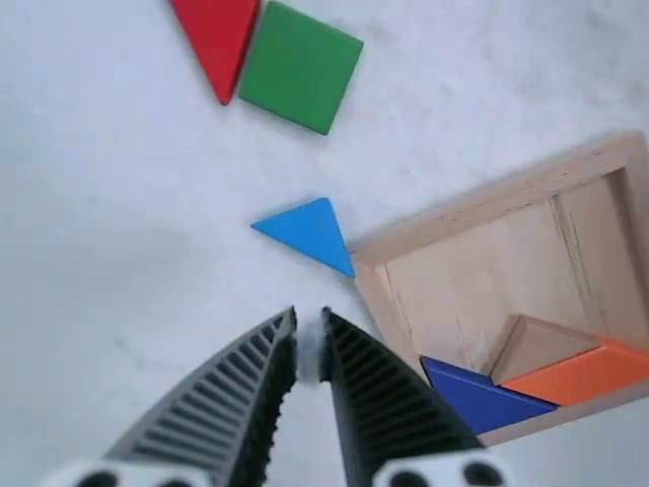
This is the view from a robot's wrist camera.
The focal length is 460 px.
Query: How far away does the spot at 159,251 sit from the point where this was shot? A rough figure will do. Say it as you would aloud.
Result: Twenty centimetres
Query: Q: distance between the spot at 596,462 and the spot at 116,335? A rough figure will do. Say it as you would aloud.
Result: Twenty-five centimetres
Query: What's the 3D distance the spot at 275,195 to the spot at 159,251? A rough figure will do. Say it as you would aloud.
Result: Six centimetres
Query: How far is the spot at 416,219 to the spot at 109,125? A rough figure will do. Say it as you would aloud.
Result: Thirteen centimetres
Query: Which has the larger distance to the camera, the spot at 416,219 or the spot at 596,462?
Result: The spot at 596,462
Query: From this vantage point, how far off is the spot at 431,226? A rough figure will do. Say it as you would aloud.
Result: Nineteen centimetres
